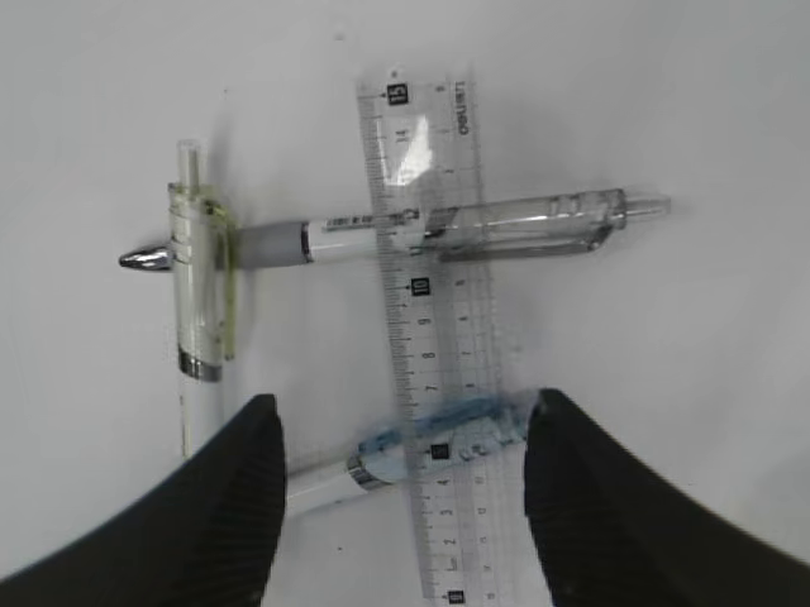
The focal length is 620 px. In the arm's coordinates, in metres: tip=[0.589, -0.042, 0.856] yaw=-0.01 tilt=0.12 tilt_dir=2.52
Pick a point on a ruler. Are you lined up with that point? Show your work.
Ruler: at (418, 123)
Spot straight below the gripper: (417, 296)
Offset right in the picture ≈ 0.000 m
Offset up in the picture ≈ 0.047 m
Picture right, in the arm's axes = (cos(yaw), sin(yaw)) = (cos(-0.01), sin(-0.01)) = (1.000, -0.010)
Picture up, in the arm's axes = (-sin(yaw), cos(yaw)) = (0.010, 1.000)
Move = offset right × picture right + offset up × picture up = 0.000 × (1.000, -0.010) + 0.047 × (0.010, 1.000) = (0.000, 0.047) m
Target = tip + move = (0.589, -0.042) + (0.000, 0.047) = (0.589, 0.005) m
Length of the move = √(0.000² + 0.047²) = 0.047 m
Lined up (within 0.02 m)? 0.047 ≥ 0.02, so no
